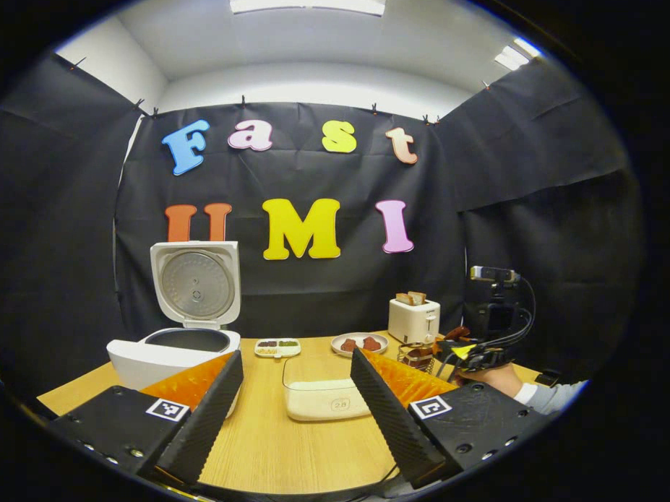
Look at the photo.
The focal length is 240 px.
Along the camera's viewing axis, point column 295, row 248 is 96.2 cm out.
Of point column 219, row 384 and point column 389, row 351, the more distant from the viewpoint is point column 389, row 351.
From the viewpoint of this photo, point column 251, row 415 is 32.1 cm away.
